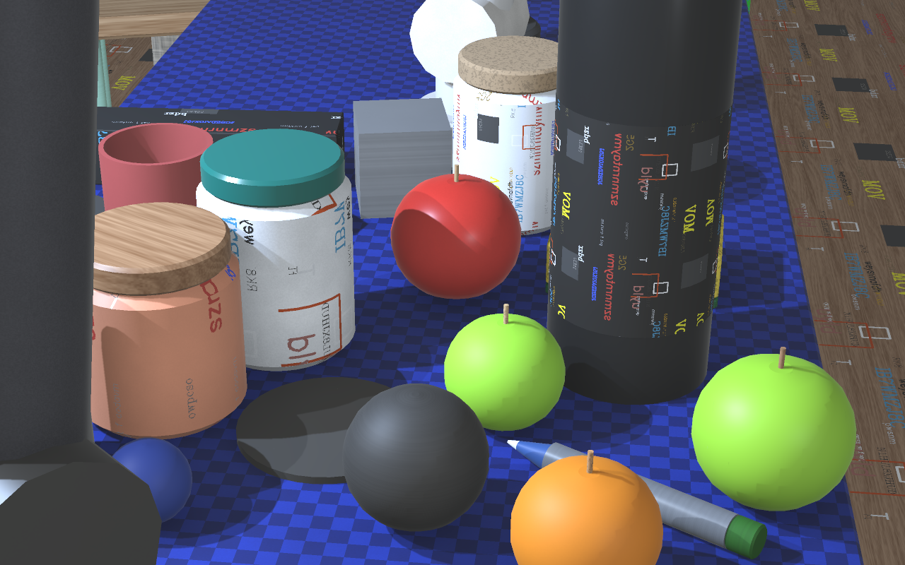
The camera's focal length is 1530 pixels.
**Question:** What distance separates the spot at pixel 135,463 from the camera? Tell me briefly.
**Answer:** Roughly 68.1 centimetres from the viewpoint.

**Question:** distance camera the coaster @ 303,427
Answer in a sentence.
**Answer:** The depth is 76.8 centimetres.

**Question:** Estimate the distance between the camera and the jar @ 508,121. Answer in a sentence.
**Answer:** Its depth is about 93.7 centimetres.

